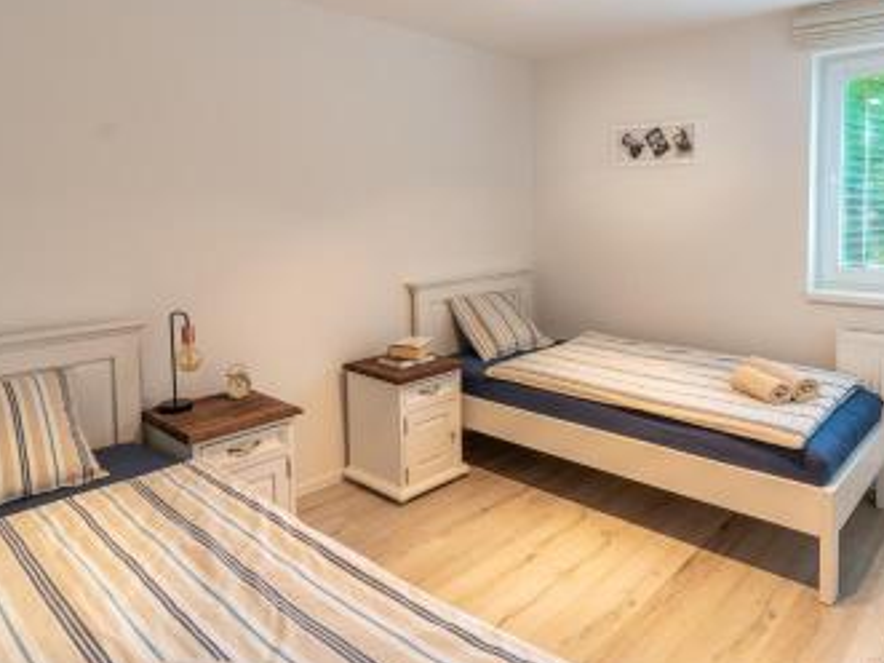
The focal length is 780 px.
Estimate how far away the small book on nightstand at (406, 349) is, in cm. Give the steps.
Edges: (385, 355), (433, 353)
Actual size ≈ 22.9 cm
Size in the image = √((433 − 385)² + (355 − 353)²) = 48 px
Distance from the camera = focal length × actual size / size in the image = 780 × 22.9 / 48 = 372.1 cm
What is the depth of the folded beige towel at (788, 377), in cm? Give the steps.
Edges: (749, 357), (813, 397)
Actual size ≈ 30.0 cm
Size in the image = √((813 − 749)² + (397 − 357)²) = 75 px
Distance from the camera = focal length × actual size / size in the image = 780 × 30.0 / 75 = 312.0 cm
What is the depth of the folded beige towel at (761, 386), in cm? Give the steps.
Edges: (730, 373), (791, 396)
Actual size ≈ 25.9 cm
Size in the image = √((791 − 730)² + (396 − 373)²) = 65 px
Distance from the camera = focal length × actual size / size in the image = 780 × 25.9 / 65 = 310.8 cm
